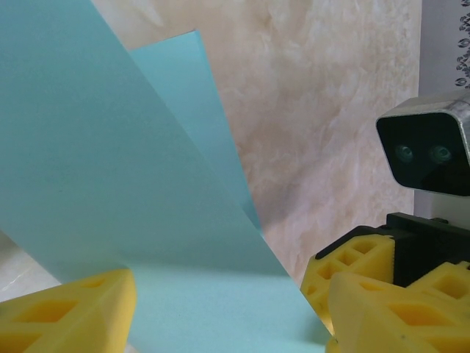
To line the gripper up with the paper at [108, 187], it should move 3.4 centimetres left and 3.6 centimetres up.
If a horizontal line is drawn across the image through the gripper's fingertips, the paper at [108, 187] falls above it.
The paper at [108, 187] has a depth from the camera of 7.8 centimetres.
